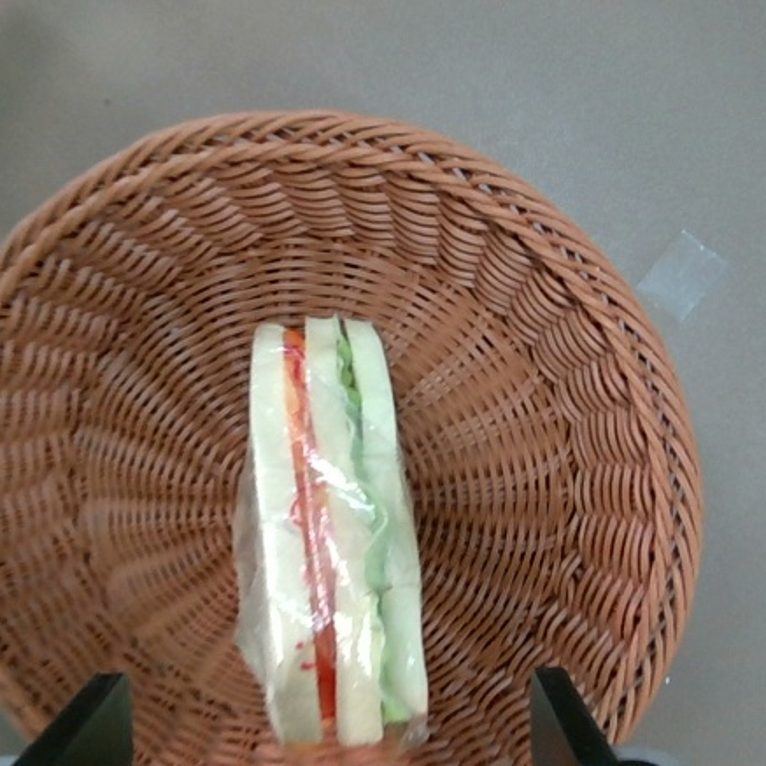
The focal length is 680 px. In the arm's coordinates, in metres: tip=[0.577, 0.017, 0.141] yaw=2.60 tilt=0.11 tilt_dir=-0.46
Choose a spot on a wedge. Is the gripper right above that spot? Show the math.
Wedge: pixel (332, 535)
Going straight down, the gripper lands at: (349, 585)
Offset right in the image ≈ -0.007 m
Offset up in the image ≈ 0.011 m
Image right, in the arm's axes = (cos(yaw), sin(yaw)) = (cos(2.60), sin(2.60)) = (-0.857, 0.516)
Image up, in the arm's axes = (-sin(yaw), cos(yaw)) = (-0.516, -0.857)
Move = offset right × image right + offset up × image up = -0.007 × (-0.857, 0.516) + 0.011 × (-0.516, -0.857) = (0.000, -0.013) m
Target = tip + move = (0.577, 0.017) + (0.000, -0.013) = (0.577, 0.004) m
Distance to move = √(0.000² + (-0.013)²) = 0.013 m
Lined up (within 0.02 m)? 0.013 < 0.02, so yes
